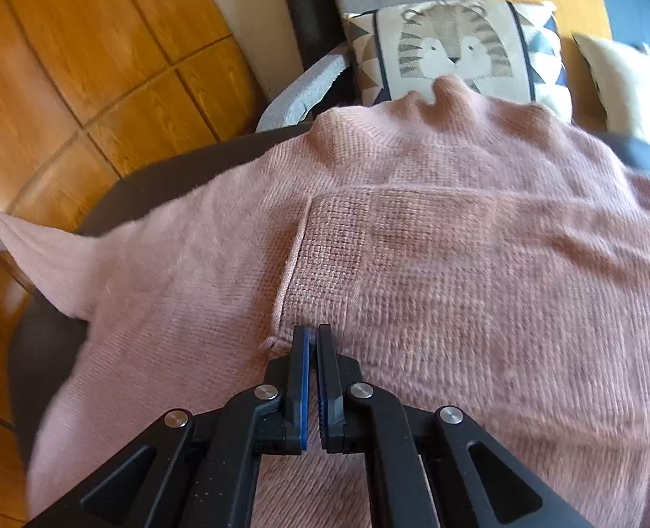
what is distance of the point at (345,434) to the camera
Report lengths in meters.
0.068 meters.
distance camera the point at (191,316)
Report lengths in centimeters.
17.3 centimeters.
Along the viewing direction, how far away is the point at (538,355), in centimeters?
8.3 centimeters.
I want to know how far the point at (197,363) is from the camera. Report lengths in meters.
0.149 meters.
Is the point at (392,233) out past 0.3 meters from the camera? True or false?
False.
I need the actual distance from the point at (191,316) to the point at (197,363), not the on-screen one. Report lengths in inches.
1.4 inches.
